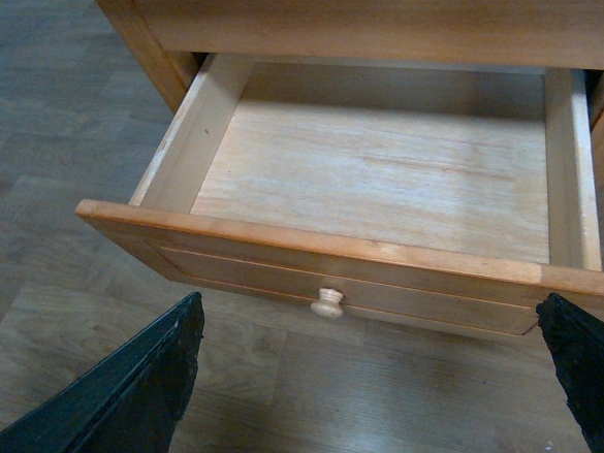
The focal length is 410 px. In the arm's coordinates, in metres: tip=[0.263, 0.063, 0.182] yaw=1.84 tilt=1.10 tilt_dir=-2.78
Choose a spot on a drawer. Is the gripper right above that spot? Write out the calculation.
Drawer: pixel (362, 249)
Where the gripper would land: (397, 442)
Error right in the image ≈ -0.009 m
Error up in the image ≈ 0.078 m
Image right, in the arm's axes = (cos(yaw), sin(yaw)) = (cos(1.84), sin(1.84)) = (-0.266, 0.964)
Image up, in the arm's axes = (-sin(yaw), cos(yaw)) = (-0.964, -0.266)
Move = error right × image right + error up × image up = -0.009 × (-0.266, 0.964) + 0.078 × (-0.964, -0.266) = (-0.073, -0.029) m
Target = tip + move = (0.263, 0.063) + (-0.073, -0.029) = (0.190, 0.034) m
Length of the move = √((-0.073)² + (-0.029)²) = 0.079 m
Lined up (within 0.02 m)? 0.079 ≥ 0.02, so no
